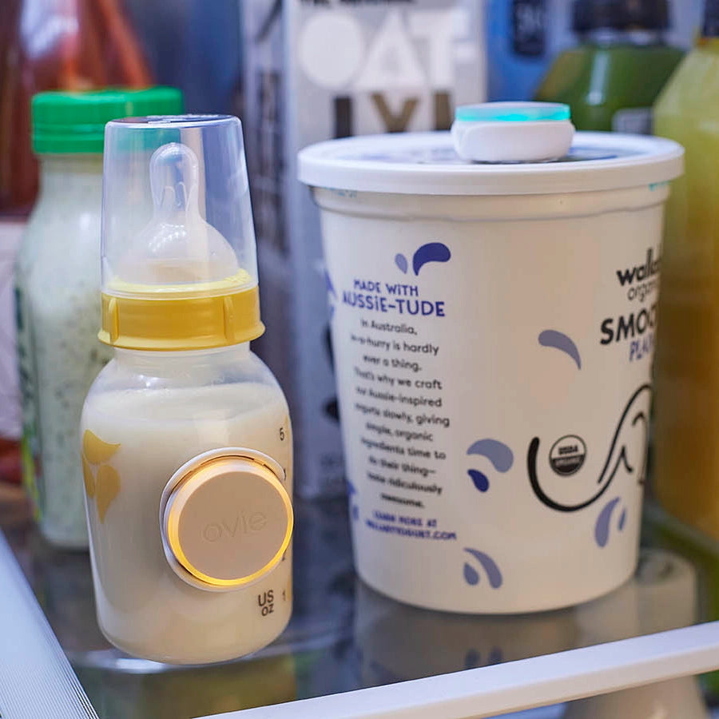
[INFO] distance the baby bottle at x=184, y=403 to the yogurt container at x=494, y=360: 0.105 m.
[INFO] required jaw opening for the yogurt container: 0.101 m.
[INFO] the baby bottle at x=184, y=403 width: 0.059 m.
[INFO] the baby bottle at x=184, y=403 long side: 0.160 m.
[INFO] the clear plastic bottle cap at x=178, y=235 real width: 0.045 m.
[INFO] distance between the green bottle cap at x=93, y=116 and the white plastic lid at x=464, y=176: 0.136 m.
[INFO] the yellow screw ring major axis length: 0.045 m.
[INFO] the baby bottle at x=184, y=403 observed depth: 0.480 m.
